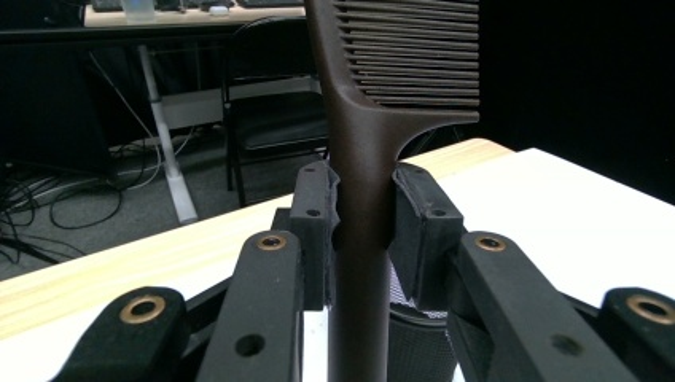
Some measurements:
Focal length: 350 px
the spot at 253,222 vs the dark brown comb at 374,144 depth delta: 31.6 centimetres.
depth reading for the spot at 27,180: 152.6 centimetres.
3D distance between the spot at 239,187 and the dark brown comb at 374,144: 111.1 centimetres.
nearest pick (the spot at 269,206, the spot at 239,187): The spot at 269,206.
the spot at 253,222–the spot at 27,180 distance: 169.9 centimetres.
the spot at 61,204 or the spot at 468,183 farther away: The spot at 61,204.
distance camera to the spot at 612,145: 97.5 centimetres.
